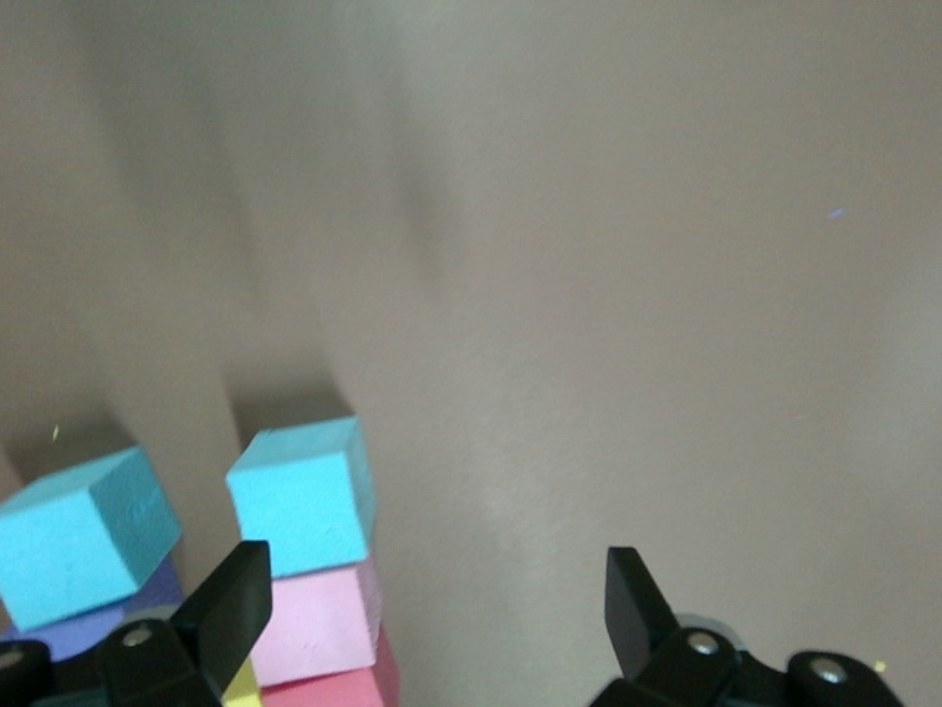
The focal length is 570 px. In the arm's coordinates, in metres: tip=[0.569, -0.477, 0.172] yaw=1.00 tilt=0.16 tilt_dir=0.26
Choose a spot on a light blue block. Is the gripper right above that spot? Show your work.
Light blue block: pixel (299, 482)
Where the gripper would land: (422, 408)
Error right in the picture ≈ -0.061 m
Error up in the picture ≈ -0.016 m
Picture right, in the arm's axes = (cos(yaw), sin(yaw)) = (cos(1.00), sin(1.00)) = (0.540, 0.841)
Picture up, in the arm's axes = (-sin(yaw), cos(yaw)) = (-0.841, 0.540)
Move = error right · picture right + error up · picture up = -0.061 · (0.540, 0.841) + (-0.016) · (-0.841, 0.540) = (-0.019, -0.060) m
New position = tip + move = (0.569, -0.477) + (-0.019, -0.060) = (0.550, -0.537) m
Distance to move = √((-0.019)² + (-0.060)²) = 0.063 m
Lined up (within 0.02 m)? 0.063 ≥ 0.02, so no
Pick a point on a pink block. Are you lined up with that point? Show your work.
Pink block: pixel (321, 632)
Where the gripper would land: (422, 408)
Error right in the picture ≈ -0.058 m
Error up in the picture ≈ -0.099 m
Picture right, in the arm's axes = (cos(yaw), sin(yaw)) = (cos(1.00), sin(1.00)) = (0.540, 0.841)
Picture up, in the arm's axes = (-sin(yaw), cos(yaw)) = (-0.841, 0.540)
Move = error right · picture right + error up · picture up = -0.058 · (0.540, 0.841) + (-0.099) · (-0.841, 0.540) = (0.052, -0.102) m
New position = tip + move = (0.569, -0.477) + (0.052, -0.102) = (0.621, -0.579) m
Distance to move = √(0.052² + (-0.102)²) = 0.114 m
Lined up (within 0.02 m)? 0.114 ≥ 0.02, so no
